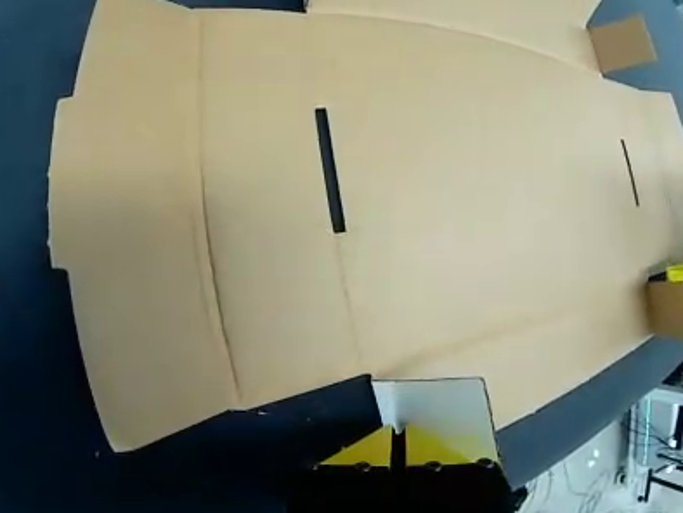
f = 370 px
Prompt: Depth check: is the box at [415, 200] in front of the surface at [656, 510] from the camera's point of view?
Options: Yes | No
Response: Yes

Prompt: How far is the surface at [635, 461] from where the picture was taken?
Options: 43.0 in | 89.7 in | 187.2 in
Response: 43.0 in

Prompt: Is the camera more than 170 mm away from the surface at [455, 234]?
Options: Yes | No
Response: No

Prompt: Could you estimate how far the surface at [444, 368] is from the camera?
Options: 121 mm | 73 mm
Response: 121 mm

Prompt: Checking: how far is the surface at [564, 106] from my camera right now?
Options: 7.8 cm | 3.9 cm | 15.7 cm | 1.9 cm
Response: 15.7 cm

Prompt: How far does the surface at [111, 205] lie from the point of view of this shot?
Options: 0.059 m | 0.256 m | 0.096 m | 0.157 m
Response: 0.096 m

